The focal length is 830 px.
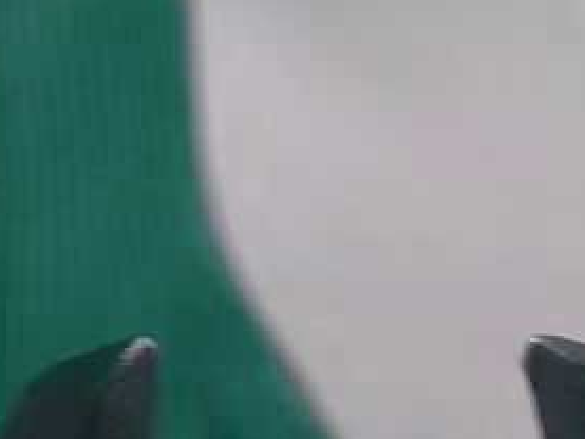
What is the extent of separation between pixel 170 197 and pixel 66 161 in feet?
0.12

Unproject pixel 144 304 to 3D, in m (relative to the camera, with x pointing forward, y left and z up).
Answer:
(0.152, 0.027, -0.016)

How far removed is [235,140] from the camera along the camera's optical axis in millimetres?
168

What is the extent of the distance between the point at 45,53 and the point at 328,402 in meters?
0.11

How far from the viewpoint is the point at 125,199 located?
0.17m

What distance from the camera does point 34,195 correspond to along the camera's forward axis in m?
0.18

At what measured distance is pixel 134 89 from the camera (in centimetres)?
17.6

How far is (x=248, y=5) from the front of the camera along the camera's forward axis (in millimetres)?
196

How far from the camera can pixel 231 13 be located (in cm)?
19.4

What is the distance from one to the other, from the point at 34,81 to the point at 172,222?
0.06m

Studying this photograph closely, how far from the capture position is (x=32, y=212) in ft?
0.58

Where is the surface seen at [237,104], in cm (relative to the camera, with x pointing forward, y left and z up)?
(17.5, 1.2, 2.4)

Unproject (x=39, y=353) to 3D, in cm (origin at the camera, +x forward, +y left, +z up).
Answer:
(15.3, 4.8, -2.5)

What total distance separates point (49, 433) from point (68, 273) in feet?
0.31

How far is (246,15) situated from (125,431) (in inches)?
4.89

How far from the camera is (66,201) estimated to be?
17.6cm

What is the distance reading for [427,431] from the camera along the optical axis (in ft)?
0.39

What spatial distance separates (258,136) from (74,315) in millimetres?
51
